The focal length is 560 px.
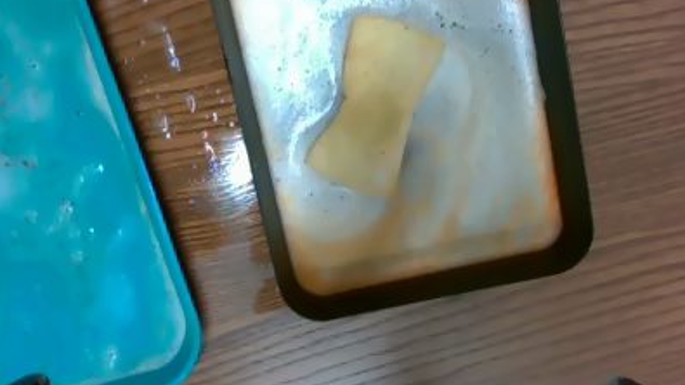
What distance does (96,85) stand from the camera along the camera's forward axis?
13.72 inches

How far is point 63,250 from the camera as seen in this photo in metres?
0.365

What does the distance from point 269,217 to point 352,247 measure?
57 mm

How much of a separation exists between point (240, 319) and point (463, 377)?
157 millimetres

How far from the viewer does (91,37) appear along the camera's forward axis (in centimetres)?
33.8

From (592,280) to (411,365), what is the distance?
0.433ft

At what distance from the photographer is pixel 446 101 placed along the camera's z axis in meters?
0.348

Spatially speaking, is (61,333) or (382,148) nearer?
(382,148)

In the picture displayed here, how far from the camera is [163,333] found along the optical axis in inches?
14.77

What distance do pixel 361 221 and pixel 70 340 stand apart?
0.215 meters

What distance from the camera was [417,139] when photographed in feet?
1.153

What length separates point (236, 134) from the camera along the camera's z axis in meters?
0.358

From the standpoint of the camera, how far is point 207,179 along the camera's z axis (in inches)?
14.27

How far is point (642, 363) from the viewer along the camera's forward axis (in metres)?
0.384

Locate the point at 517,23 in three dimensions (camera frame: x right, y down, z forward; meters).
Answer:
(0.104, -0.101, 0.340)

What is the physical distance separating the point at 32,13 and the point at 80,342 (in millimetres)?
216

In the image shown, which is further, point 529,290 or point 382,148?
point 529,290

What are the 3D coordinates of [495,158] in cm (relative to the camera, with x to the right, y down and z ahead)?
(9.4, -2.1, 35.3)

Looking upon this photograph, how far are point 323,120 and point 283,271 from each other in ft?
0.318

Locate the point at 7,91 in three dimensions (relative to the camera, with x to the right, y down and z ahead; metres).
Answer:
(-0.212, -0.064, 0.347)
